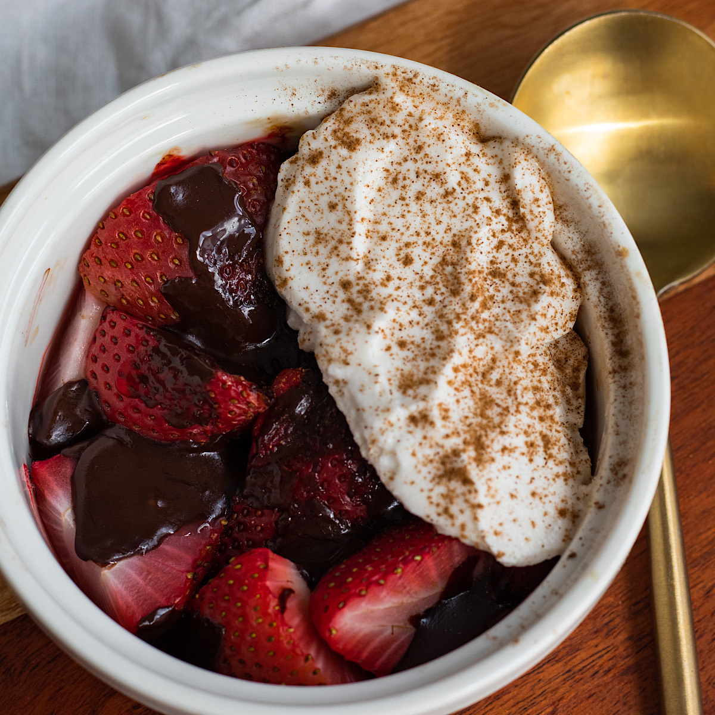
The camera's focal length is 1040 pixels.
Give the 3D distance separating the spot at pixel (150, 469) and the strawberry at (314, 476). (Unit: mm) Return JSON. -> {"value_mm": 23}
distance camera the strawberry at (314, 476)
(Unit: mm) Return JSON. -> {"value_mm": 142}
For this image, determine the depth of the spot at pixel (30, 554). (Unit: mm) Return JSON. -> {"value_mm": 133}
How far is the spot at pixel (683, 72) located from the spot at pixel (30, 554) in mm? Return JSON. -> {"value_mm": 137}
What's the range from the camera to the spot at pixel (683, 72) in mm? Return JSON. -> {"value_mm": 187}
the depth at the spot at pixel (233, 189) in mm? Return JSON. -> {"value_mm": 148}
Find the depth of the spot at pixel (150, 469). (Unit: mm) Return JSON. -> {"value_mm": 146}
